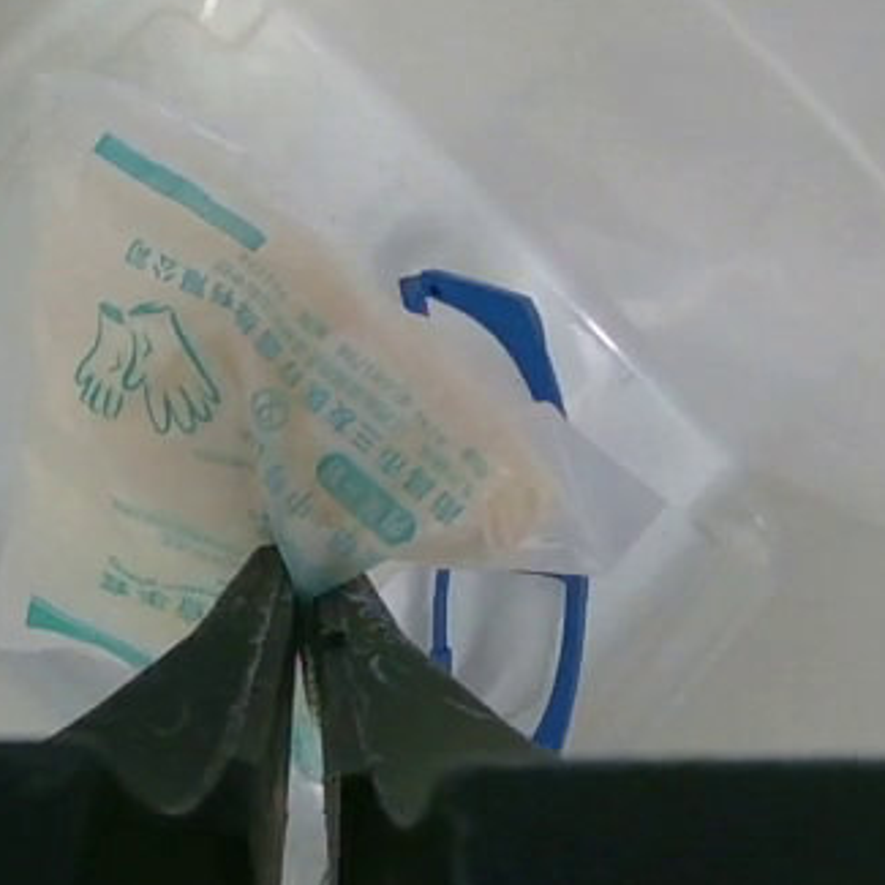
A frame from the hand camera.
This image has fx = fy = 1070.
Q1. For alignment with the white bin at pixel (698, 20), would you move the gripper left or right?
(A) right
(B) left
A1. (A)

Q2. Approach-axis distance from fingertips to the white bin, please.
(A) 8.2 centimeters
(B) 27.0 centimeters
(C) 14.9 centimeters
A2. (A)

